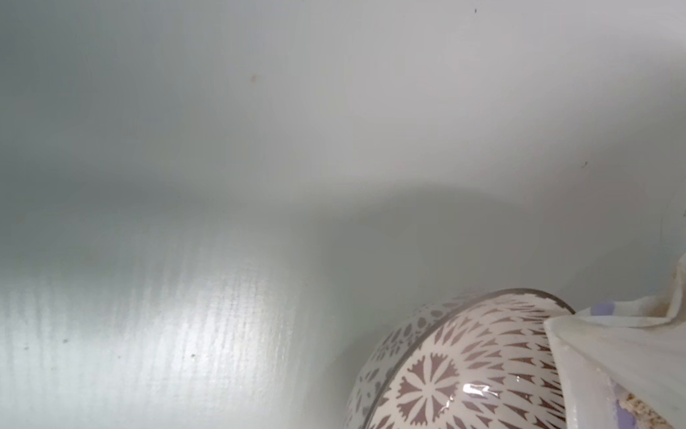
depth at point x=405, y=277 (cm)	19.2
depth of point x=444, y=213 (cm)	19.4
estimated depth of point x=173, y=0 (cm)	14.8
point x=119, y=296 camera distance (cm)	15.2
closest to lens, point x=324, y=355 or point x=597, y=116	point x=324, y=355
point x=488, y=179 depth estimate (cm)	20.0
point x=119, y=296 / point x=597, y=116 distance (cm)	22.6
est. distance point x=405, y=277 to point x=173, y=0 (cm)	12.2
